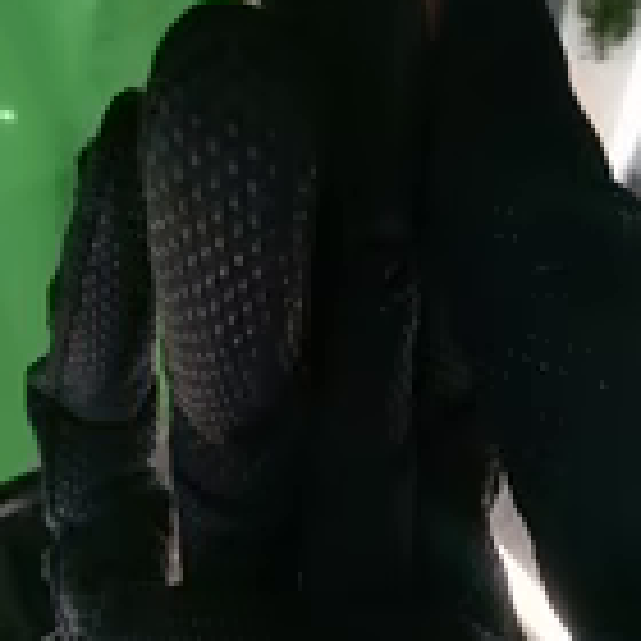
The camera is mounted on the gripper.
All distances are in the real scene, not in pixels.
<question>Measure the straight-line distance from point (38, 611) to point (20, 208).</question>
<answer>1383mm.</answer>
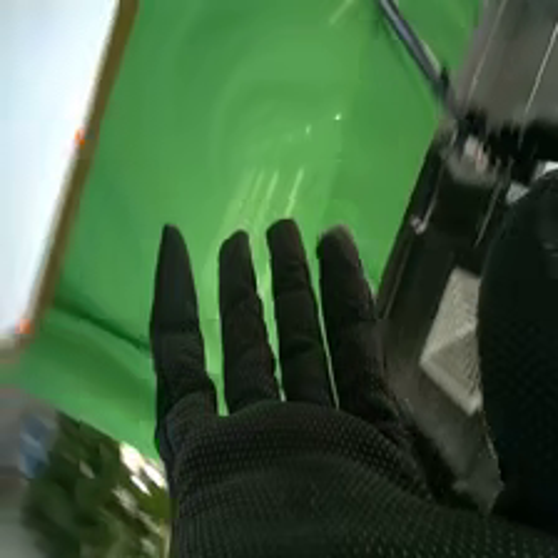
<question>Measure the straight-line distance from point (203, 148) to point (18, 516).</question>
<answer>2337mm.</answer>
